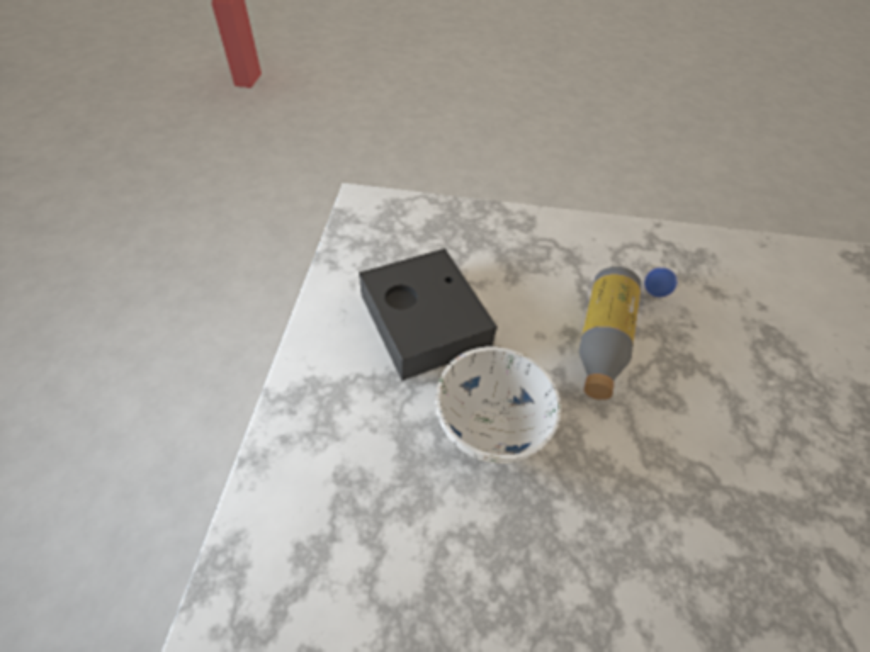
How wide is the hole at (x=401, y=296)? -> 4 centimeters
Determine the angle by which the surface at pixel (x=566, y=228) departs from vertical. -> 90°
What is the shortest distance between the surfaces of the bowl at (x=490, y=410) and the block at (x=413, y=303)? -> 3 centimeters
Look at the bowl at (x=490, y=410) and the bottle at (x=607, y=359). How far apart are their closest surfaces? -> 5 centimeters
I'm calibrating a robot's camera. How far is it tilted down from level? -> 52°
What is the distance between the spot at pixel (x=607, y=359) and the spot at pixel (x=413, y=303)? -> 23 centimeters
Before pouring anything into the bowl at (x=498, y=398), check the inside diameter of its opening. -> 11 centimeters
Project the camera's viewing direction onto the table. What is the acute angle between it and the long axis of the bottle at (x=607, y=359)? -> 16°
